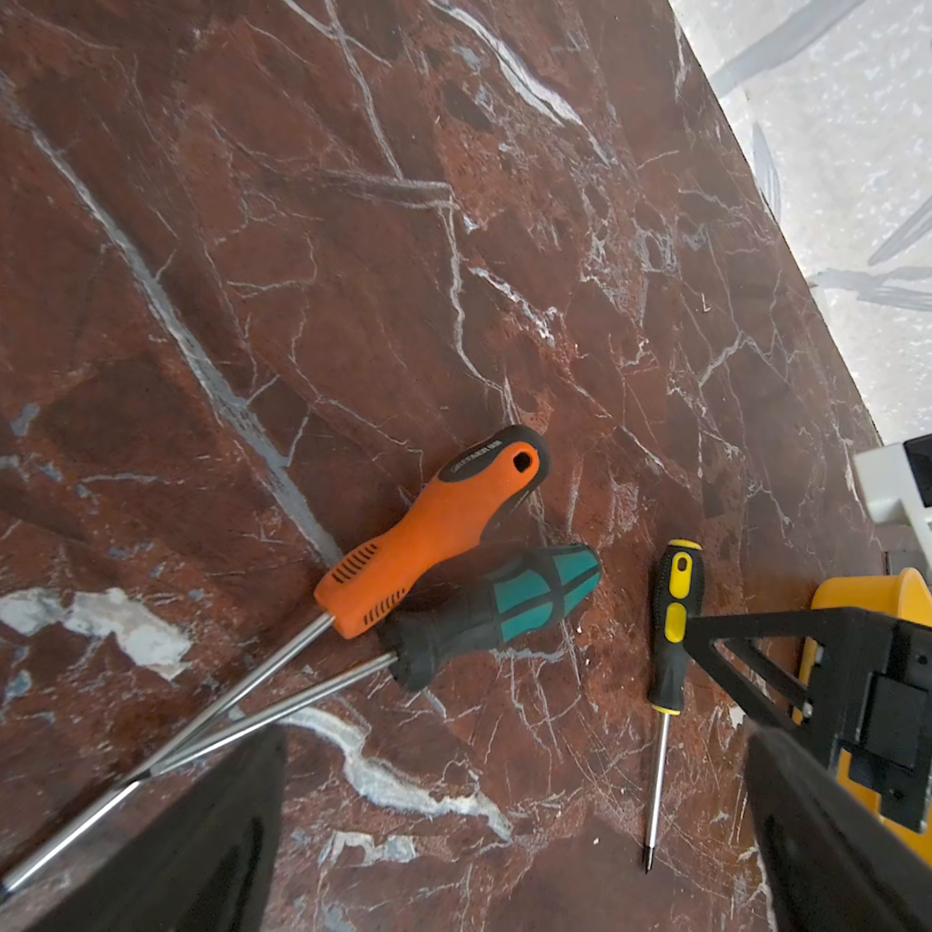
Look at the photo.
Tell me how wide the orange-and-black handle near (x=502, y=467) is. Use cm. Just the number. 2.2
